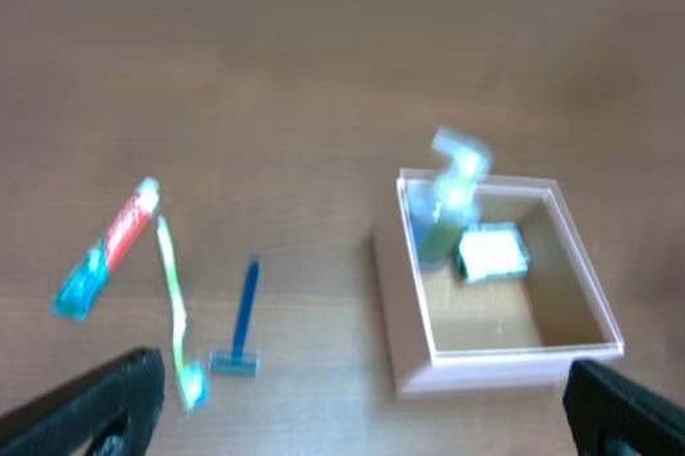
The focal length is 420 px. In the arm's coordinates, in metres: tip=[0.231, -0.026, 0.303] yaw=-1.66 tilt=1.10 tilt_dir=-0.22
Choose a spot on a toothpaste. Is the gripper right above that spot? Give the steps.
Toothpaste: at (93, 271)
Going straight down, the gripper lands: below the image
Offset right in the image ≈ -0.184 m
Offset up in the image ≈ 0.164 m
Image right, in the arm's axes = (cos(yaw), sin(yaw)) = (cos(-1.66), sin(-1.66)) = (-0.089, -0.996)
Image up, in the arm's axes = (-sin(yaw), cos(yaw)) = (0.996, -0.089)
Move = offset right × image right + offset up × image up = -0.184 × (-0.089, -0.996) + 0.164 × (0.996, -0.089) = (0.180, 0.169) m
New position = tip + move = (0.231, -0.026) + (0.180, 0.169) = (0.411, 0.143) m
Length of the move = √(0.180² + 0.169²) = 0.247 m
Lined up (within 0.02 m)? 0.247 ≥ 0.02, so no
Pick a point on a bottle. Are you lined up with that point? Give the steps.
Bottle: at (443, 206)
Going straight down, the gripper lands: below the image
Offset right in the image ≈ 0.129 m
Offset up in the image ≈ 0.220 m
Image right, in the arm's axes = (cos(yaw), sin(yaw)) = (cos(-1.66), sin(-1.66)) = (-0.089, -0.996)
Image up, in the arm's axes = (-sin(yaw), cos(yaw)) = (0.996, -0.089)
Move = offset right × image right + offset up × image up = 0.129 × (-0.089, -0.996) + 0.220 × (0.996, -0.089) = (0.208, -0.148) m
New position = tip + move = (0.231, -0.026) + (0.208, -0.148) = (0.439, -0.174) m
Length of the move = √(0.208² + (-0.148)²) = 0.255 m
Lined up (within 0.02 m)? 0.255 ≥ 0.02, so no
